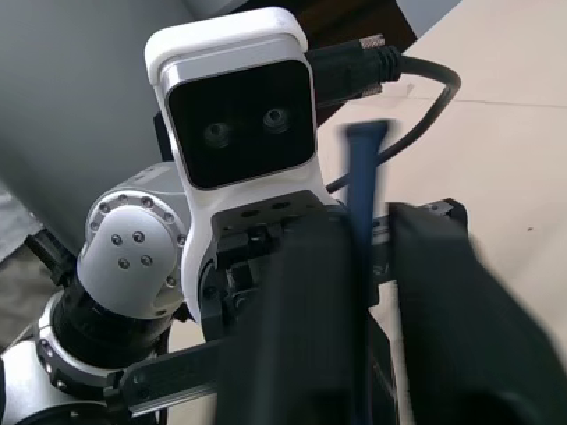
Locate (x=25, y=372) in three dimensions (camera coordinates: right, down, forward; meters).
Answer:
(-0.137, 0.085, 0.303)

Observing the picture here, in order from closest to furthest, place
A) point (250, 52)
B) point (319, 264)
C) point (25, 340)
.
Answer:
point (319, 264)
point (250, 52)
point (25, 340)

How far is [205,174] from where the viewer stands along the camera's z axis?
16.5 cm

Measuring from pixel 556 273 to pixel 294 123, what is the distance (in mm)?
207

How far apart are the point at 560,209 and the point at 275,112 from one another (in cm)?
24.4

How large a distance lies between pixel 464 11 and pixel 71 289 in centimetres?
60.5

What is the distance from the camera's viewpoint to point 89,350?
0.29m

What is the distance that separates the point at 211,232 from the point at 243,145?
0.04m

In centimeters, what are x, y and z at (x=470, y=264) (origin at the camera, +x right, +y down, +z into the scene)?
(2.5, 0.7, 7.3)

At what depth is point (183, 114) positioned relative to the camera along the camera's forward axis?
0.15 meters

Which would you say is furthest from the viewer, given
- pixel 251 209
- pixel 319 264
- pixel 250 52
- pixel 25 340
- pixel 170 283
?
pixel 25 340

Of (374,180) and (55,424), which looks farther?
(55,424)

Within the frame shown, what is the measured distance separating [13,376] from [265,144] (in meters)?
0.23

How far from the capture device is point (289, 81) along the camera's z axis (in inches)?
5.89

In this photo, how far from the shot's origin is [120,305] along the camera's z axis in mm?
272

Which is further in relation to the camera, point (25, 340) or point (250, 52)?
point (25, 340)

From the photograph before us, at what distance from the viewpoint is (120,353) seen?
292mm

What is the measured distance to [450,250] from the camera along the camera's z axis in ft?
0.25

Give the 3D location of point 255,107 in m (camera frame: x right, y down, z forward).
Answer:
(-0.008, -0.030, 0.153)

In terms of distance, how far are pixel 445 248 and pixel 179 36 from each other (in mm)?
102

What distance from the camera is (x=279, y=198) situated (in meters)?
0.18

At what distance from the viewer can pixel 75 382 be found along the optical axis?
0.30 m

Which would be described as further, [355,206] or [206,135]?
[206,135]
